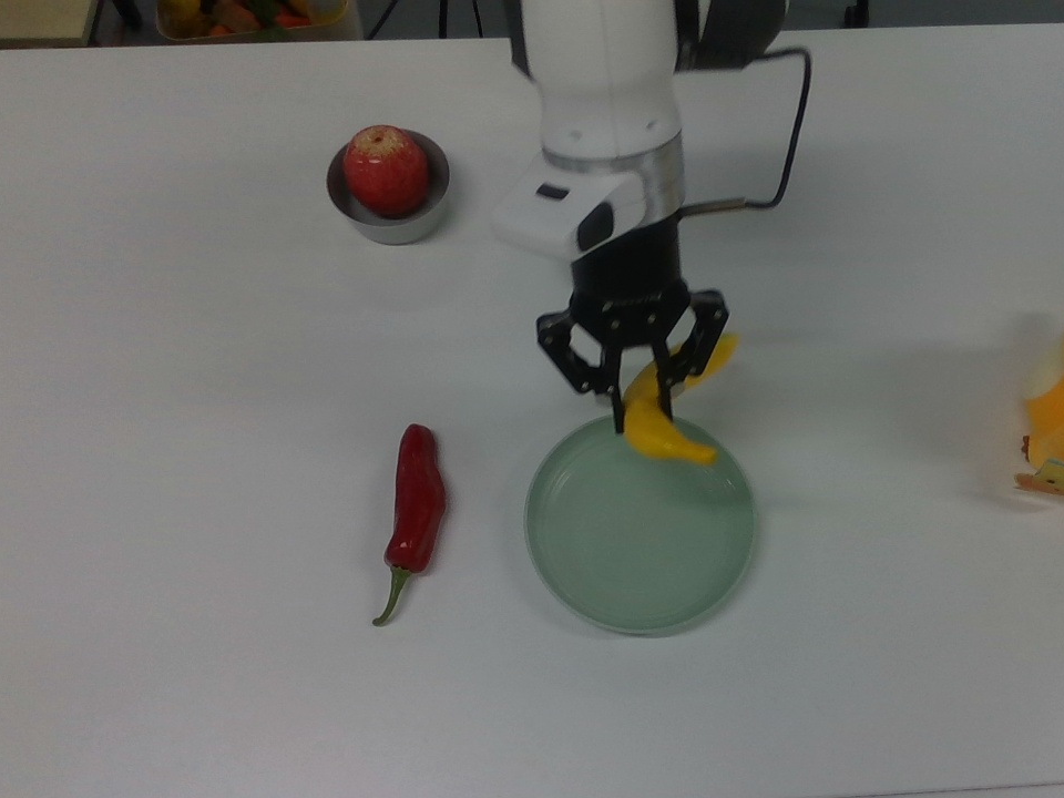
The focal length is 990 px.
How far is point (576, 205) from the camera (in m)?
0.57
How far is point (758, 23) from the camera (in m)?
0.62
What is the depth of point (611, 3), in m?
0.52
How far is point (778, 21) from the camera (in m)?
0.64
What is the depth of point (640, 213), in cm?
59.3
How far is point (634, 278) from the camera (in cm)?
63.0
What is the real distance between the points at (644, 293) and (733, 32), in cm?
17.3
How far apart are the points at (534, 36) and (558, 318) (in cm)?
19.6
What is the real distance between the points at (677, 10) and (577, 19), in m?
0.11
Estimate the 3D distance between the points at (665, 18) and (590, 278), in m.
0.17
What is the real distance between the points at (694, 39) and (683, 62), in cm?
2.3
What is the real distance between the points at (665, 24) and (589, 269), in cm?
15.9
